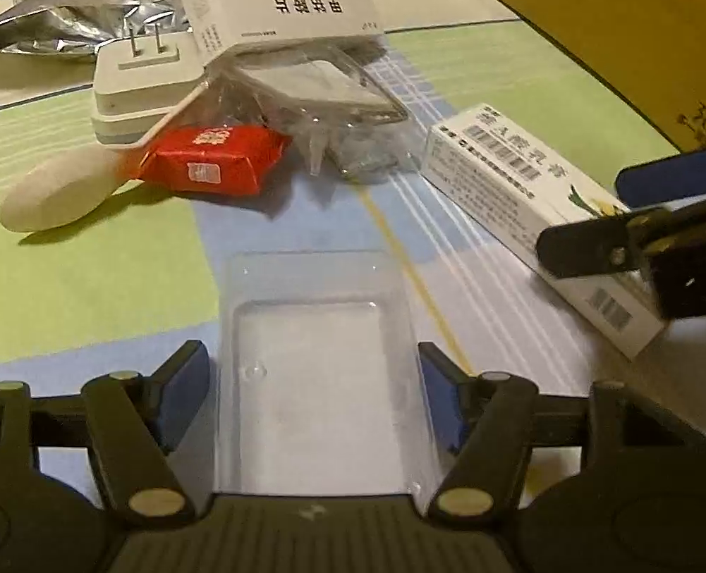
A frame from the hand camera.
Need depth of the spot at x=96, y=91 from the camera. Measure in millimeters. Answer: 217 millimeters.
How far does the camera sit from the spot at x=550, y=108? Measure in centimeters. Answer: 28.4 centimeters.
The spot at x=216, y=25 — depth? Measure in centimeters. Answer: 20.4 centimeters.
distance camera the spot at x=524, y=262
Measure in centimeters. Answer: 21.0 centimeters.
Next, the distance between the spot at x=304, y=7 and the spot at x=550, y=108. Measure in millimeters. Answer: 153 millimeters.
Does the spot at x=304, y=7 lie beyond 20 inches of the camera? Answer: No.
